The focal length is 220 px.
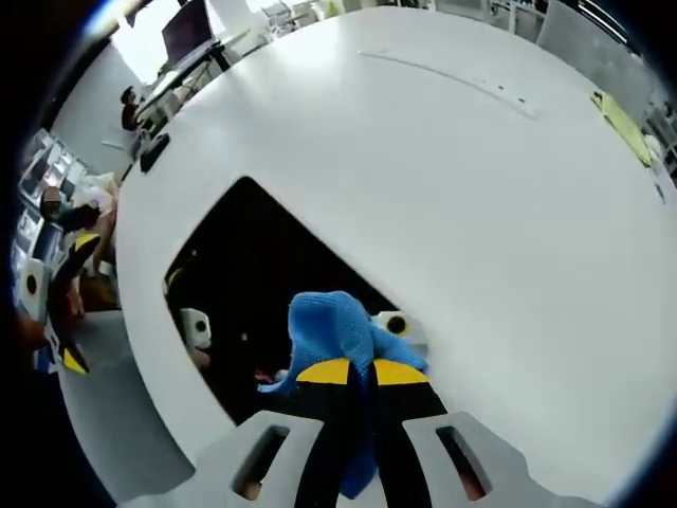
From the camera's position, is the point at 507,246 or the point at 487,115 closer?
the point at 507,246

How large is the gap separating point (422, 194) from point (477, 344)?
0.376 feet

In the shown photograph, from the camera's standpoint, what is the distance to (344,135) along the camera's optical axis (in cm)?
19.2

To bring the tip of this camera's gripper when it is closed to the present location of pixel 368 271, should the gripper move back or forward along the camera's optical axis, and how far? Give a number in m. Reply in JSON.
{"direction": "forward", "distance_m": 0.021}

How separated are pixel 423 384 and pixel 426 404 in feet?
0.05

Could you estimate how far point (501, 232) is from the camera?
0.14 meters

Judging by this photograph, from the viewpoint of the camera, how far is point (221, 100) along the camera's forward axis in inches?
11.99

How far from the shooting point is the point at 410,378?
0.282ft

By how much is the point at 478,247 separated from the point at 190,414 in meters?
0.30

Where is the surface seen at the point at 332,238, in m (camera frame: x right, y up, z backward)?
(-0.014, 0.014, -0.161)

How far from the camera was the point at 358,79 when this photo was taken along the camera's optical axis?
0.735 feet

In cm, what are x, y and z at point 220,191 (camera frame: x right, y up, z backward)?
(-14.5, 7.4, -20.6)

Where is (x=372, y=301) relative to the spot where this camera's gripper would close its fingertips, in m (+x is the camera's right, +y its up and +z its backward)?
(0.001, 0.029, -0.010)

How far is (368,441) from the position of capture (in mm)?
82

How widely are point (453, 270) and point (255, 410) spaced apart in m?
0.18

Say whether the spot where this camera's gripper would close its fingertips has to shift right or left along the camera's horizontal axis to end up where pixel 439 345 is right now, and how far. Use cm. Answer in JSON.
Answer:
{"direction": "right", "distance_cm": 4.4}

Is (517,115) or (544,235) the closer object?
(544,235)

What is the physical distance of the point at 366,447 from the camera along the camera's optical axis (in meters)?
0.08

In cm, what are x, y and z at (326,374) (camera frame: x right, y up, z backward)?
(-1.2, -5.1, -9.0)

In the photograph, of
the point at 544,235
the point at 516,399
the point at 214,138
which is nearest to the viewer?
the point at 516,399

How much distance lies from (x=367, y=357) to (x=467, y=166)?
16.3cm

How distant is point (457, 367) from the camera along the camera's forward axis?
0.393 feet

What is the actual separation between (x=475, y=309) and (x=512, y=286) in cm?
3.4

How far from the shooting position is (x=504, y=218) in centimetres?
14.0

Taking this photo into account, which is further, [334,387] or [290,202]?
[290,202]

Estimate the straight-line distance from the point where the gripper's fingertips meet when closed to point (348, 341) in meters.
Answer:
0.02

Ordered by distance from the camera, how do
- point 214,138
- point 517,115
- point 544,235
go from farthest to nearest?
point 214,138 > point 517,115 > point 544,235
